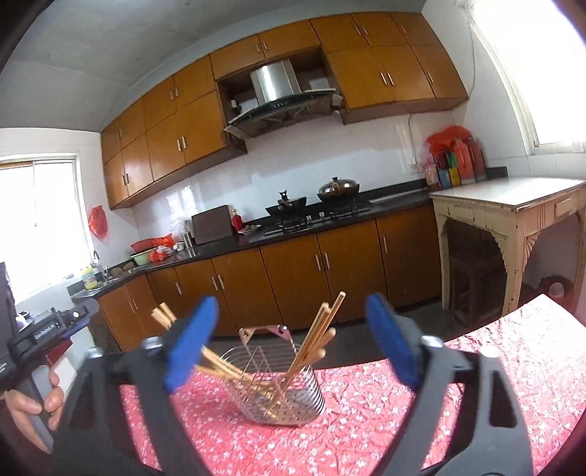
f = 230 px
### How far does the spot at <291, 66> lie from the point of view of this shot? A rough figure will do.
It's 138 centimetres away.

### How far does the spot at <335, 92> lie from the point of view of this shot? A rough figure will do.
It's 137 centimetres away.

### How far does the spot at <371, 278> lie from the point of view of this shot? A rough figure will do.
It's 136 centimetres away.

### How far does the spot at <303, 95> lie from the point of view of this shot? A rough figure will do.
It's 128 centimetres away.

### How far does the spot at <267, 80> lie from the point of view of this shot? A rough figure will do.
It's 141 centimetres away.

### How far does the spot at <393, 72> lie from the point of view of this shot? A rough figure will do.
It's 120 centimetres away.

